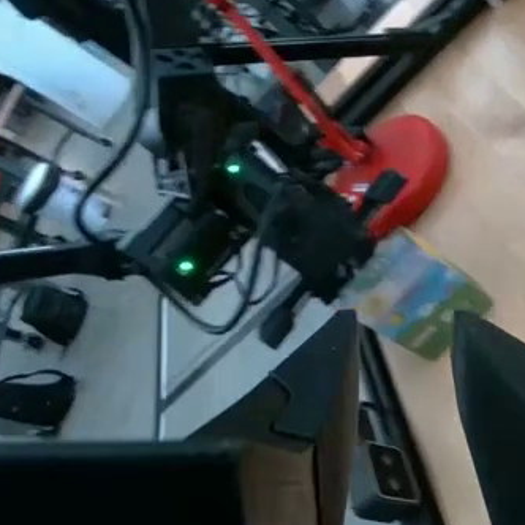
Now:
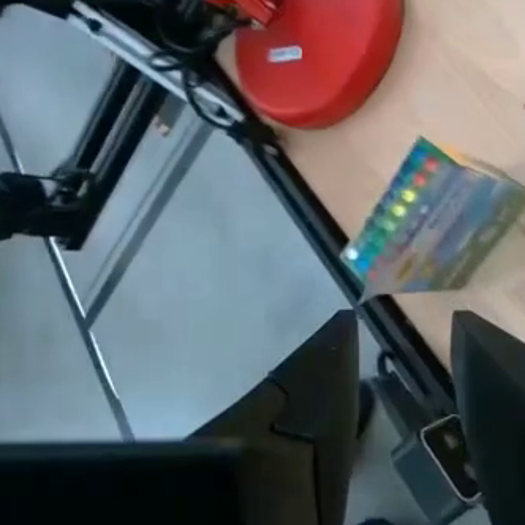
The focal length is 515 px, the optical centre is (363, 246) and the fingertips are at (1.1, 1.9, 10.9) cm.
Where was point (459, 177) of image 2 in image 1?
[413, 251]
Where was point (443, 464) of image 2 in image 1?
[377, 474]
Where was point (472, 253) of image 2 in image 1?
[435, 328]
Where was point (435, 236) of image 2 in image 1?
[397, 291]
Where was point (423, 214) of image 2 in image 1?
[386, 268]
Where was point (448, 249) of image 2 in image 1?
[410, 309]
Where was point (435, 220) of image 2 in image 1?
[394, 275]
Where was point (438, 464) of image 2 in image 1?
[374, 473]
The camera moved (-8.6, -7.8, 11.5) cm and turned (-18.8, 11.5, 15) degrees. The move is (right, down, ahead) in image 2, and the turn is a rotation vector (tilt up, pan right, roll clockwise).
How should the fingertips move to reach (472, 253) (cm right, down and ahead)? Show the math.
Match in image 1: (435, 328)
Lens distortion: small
With the camera's turn undone = (435, 328) rotated by (18.8, -11.5, -15) degrees = (328, 151)
Parallax in x = 328 - 472 = -144 px
Pixels from centre = 328 - 363 = -35 px
Depth = (focal length * move right - pixels from centre * move ahead) / parallax = (515 * (-8.6) - (-35) * 11.5) / (-144) = (-4429 - (-402.5)) / (-144) = -4026.5 / (-144) = 28.0 cm
Right of the camera = (x - centre x) * depth / focal length = (472 - 363) * 28.0 / 515 = 5.9 cm
Down from the camera = (y - centre y) * depth / focal length = (253 - 246) * 28.0 / 515 = 0.4 cm
From the fingertips = (right, down, depth) - fingertips = (5.9, 0.4, 28.0) - (1.1, 1.9, 10.9) = (4.8, -1.5, 17.1) cm
Would the fingertips close on that exact spot? no
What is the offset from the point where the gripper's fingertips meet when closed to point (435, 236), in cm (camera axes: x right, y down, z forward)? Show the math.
Match in image 1: (397, 291)
Lens distortion: small
With the camera's turn undone = (397, 291) rotated by (18.8, -11.5, -15) degrees = (281, 124)
Parallax in x = 281 - 435 = -154 px
Pixels from centre = 281 - 363 = -82 px
Depth = (focal length * move right - pixels from centre * move ahead) / parallax = (515 * (-8.6) - (-82) * 11.5) / (-154) = (-4429 - (-943)) / (-154) = -3486 / (-154) = 22.6 cm
Right of the camera = (x - centre x) * depth / focal length = (435 - 363) * 22.6 / 515 = 3.2 cm
Down from the camera = (y - centre y) * depth / focal length = (236 - 246) * 22.6 / 515 = -0.4 cm
From the fingertips = (right, down, depth) - fingertips = (3.2, -0.4, 22.6) - (1.1, 1.9, 10.9) = (2.1, -2.3, 11.7) cm
Would the fingertips close on that exact spot? no
